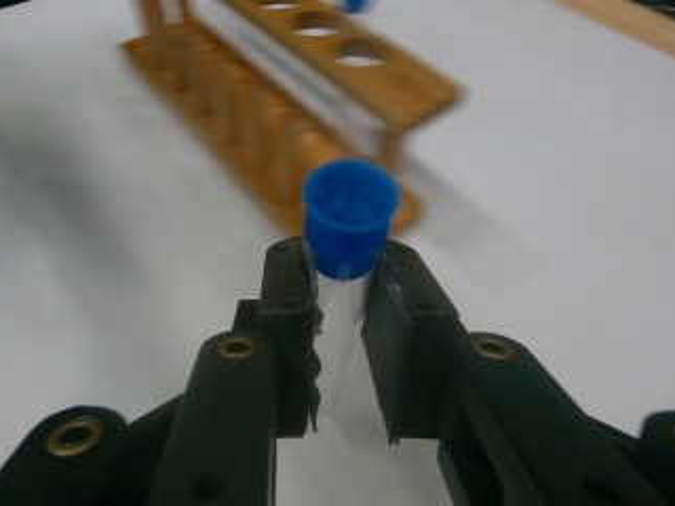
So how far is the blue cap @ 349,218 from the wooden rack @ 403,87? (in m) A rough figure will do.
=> About 0.14 m, straight-line.
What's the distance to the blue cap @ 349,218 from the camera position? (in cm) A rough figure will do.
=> Somewhere near 7 cm.
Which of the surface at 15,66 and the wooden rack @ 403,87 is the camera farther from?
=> The surface at 15,66.
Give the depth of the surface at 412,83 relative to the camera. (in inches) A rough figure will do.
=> The depth is 7 in.
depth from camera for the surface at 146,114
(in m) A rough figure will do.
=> About 0.30 m from the camera.
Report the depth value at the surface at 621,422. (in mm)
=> I'd estimate 204 mm.
